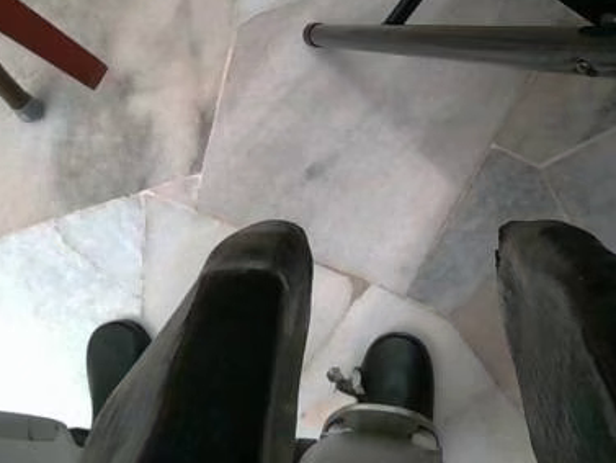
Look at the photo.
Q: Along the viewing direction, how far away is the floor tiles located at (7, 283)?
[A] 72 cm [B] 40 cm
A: [A]
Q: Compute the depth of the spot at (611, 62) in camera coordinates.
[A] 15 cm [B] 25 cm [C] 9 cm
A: [B]
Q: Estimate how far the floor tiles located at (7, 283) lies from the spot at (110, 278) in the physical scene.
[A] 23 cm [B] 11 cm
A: [B]
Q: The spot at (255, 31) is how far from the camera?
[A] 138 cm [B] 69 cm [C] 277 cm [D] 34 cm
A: [B]
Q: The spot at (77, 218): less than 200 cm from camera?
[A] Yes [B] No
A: [A]
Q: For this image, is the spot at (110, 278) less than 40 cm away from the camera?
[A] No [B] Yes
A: [A]
